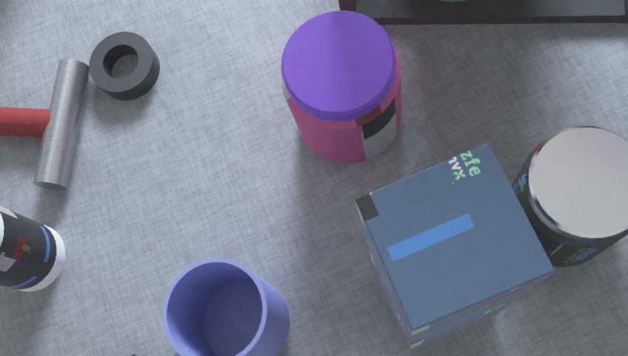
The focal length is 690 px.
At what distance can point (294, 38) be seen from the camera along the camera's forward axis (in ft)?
1.590

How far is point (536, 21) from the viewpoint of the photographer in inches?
22.59

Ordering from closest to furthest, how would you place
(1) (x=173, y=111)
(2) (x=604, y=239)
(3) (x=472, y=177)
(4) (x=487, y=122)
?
(3) (x=472, y=177) → (2) (x=604, y=239) → (4) (x=487, y=122) → (1) (x=173, y=111)

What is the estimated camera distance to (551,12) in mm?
564

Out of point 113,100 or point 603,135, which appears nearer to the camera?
point 603,135

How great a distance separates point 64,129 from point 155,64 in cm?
9.4

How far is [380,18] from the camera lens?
58.4 centimetres

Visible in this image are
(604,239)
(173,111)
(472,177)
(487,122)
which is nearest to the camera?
(472,177)

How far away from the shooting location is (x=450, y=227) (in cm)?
31.6

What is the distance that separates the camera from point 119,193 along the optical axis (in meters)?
0.581

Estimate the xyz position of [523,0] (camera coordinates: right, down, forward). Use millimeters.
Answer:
(173, -147, 571)

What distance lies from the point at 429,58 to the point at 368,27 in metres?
0.117

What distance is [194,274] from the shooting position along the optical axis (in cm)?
47.3

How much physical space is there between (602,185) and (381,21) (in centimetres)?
24.3

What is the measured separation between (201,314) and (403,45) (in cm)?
27.6

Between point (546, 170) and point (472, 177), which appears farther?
point (546, 170)

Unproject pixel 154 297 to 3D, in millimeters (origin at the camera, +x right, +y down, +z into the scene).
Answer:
(-128, 96, 552)

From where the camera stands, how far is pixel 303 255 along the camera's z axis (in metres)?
0.547

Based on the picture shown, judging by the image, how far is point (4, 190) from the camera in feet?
1.956

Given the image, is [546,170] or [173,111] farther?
[173,111]

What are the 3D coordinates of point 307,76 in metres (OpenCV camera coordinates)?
(-0.004, -0.070, 0.475)

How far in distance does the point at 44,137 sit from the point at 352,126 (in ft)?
0.886

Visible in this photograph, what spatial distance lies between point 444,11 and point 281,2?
0.144 metres
